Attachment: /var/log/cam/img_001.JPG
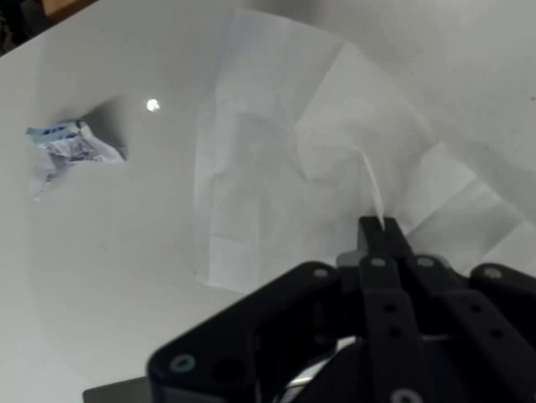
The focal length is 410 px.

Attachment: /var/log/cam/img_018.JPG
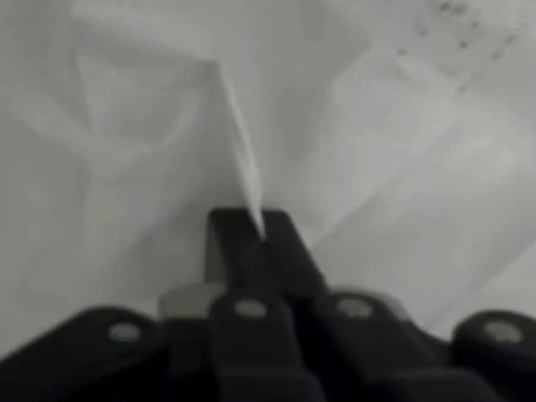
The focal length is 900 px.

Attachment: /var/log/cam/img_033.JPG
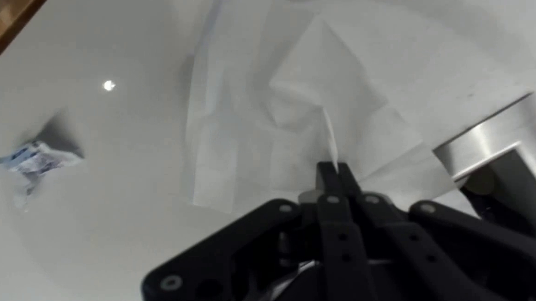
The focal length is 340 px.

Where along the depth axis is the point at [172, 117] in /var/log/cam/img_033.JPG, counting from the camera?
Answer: The z-distance from the camera to the point at [172, 117] in /var/log/cam/img_033.JPG is 20 centimeters.
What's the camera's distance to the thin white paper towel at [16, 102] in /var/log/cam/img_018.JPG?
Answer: The camera is separated from the thin white paper towel at [16, 102] in /var/log/cam/img_018.JPG by 17 centimeters.
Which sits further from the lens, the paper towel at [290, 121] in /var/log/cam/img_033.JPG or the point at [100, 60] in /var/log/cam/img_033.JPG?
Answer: Of the point at [100, 60] in /var/log/cam/img_033.JPG and the paper towel at [290, 121] in /var/log/cam/img_033.JPG, the more distant from the viewpoint is the point at [100, 60] in /var/log/cam/img_033.JPG.
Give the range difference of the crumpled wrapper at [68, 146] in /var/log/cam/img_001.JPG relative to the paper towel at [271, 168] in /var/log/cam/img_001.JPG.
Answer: Depth-wise, the crumpled wrapper at [68, 146] in /var/log/cam/img_001.JPG exceeds the paper towel at [271, 168] in /var/log/cam/img_001.JPG by 4 centimeters.
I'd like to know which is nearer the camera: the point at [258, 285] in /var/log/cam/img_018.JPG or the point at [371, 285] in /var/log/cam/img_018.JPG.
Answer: Between the point at [258, 285] in /var/log/cam/img_018.JPG and the point at [371, 285] in /var/log/cam/img_018.JPG, the lens is nearest to the point at [258, 285] in /var/log/cam/img_018.JPG.
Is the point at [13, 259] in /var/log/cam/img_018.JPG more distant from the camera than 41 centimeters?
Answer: no
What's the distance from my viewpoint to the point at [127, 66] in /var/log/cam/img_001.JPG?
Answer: From the look of it, the point at [127, 66] in /var/log/cam/img_001.JPG is 23 centimeters from the camera.
